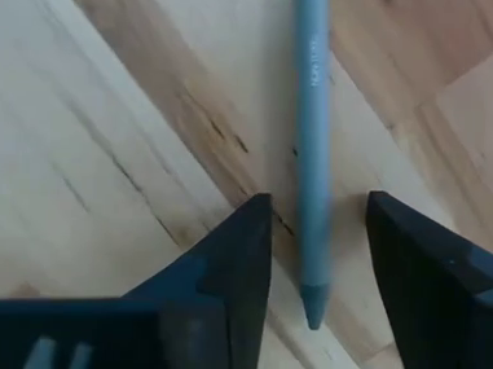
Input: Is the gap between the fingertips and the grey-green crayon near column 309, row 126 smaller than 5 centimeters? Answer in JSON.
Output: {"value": true}
